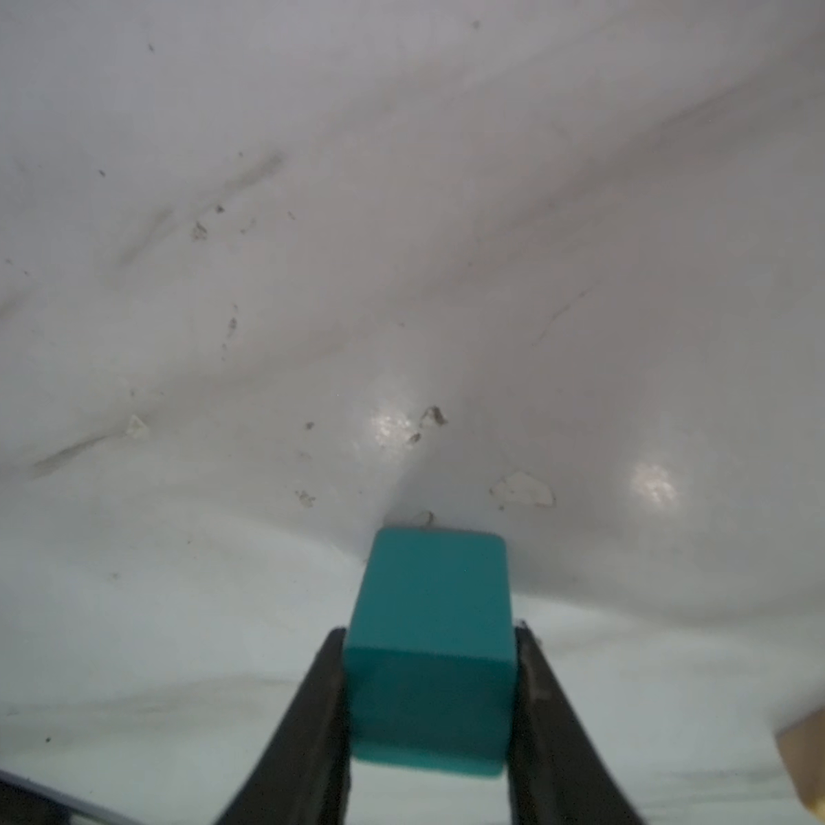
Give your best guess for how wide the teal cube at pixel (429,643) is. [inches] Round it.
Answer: 1
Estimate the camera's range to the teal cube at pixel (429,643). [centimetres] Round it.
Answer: 8
